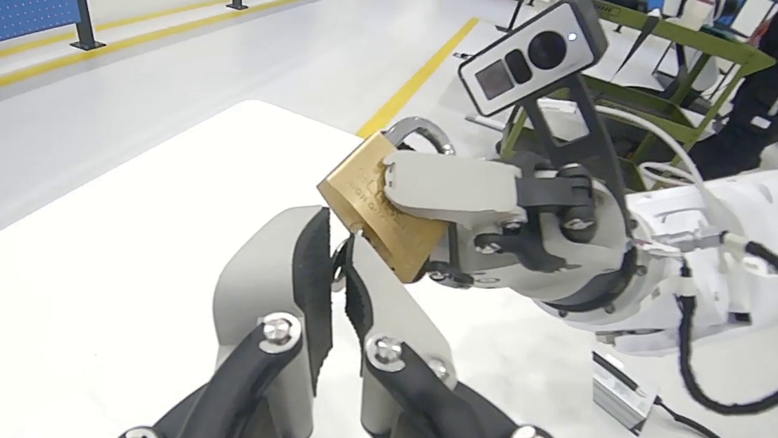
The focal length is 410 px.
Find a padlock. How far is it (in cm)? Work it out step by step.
Pixel: (357, 194)
Edge pixels: (345, 159), (431, 251)
Apparent size = sqrt((431 - 345)**2 + (251 - 159)**2) = 126 px
Actual size ~ 4.3 cm
Distance from the camera = focal length * actual size / apparent size = 410 * 4.3 / 126 = 14.0 cm
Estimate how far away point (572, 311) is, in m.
0.221
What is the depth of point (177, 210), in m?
0.468
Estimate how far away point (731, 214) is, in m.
0.238
